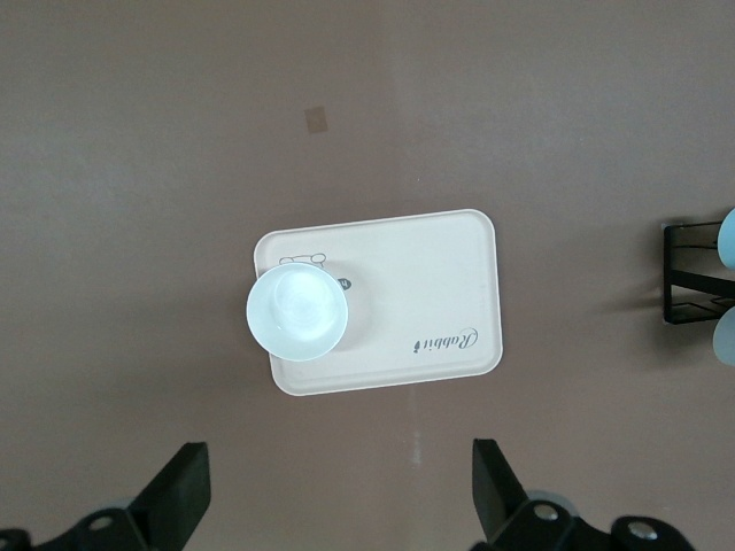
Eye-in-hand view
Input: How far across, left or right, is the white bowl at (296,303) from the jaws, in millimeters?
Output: left 84mm
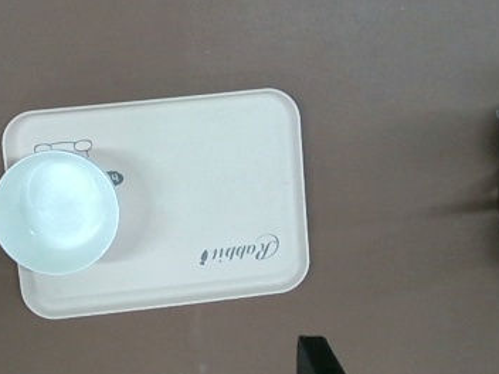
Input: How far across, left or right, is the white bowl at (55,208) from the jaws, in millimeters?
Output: left 108mm
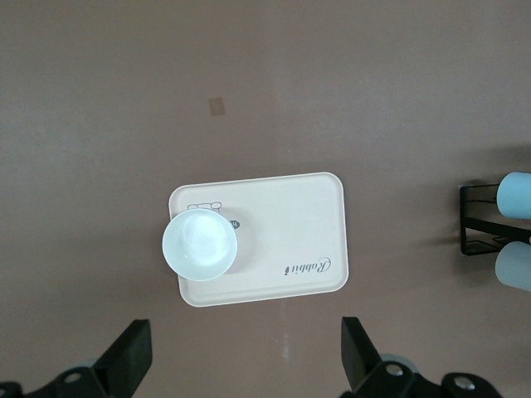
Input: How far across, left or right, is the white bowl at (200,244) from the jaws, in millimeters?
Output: left 108mm
